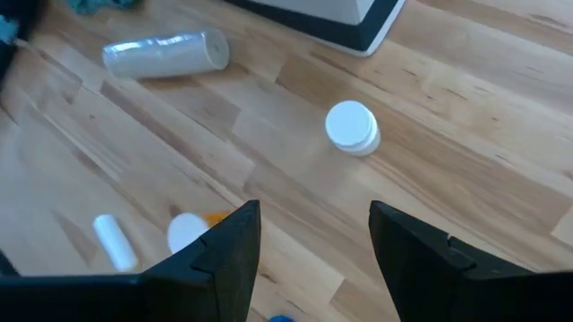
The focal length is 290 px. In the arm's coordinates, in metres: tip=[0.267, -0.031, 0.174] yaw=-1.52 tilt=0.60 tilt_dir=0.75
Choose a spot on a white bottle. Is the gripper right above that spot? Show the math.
White bottle: at (351, 127)
Going straight down, the gripper lands at: (383, 197)
Offset right in the image ≈ -0.013 m
Offset up in the image ≈ 0.055 m
Image right, in the arm's axes = (cos(yaw), sin(yaw)) = (cos(-1.52), sin(-1.52)) = (0.051, -0.999)
Image up, in the arm's axes = (-sin(yaw), cos(yaw)) = (0.999, 0.051)
Move = offset right × image right + offset up × image up = -0.013 × (0.051, -0.999) + 0.055 × (0.999, 0.051) = (0.054, 0.016) m
New position = tip + move = (0.267, -0.031) + (0.054, 0.016) = (0.321, -0.015) m
Length of the move = √(0.054² + 0.016²) = 0.056 m
Lined up (within 0.02 m)? 0.056 ≥ 0.02, so no
